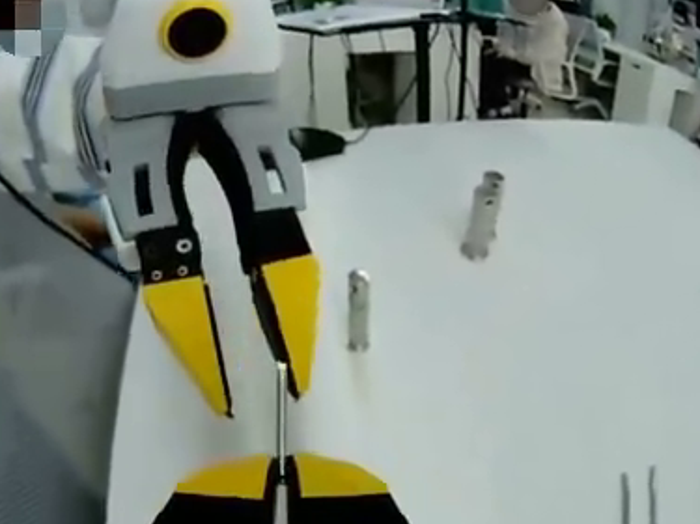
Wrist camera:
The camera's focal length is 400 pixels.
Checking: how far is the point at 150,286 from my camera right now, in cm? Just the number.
11.5
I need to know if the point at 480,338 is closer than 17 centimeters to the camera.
no
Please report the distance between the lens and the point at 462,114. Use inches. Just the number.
77.9
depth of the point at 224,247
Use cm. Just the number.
36.5
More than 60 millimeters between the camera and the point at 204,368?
yes
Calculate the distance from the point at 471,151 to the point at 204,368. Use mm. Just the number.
500
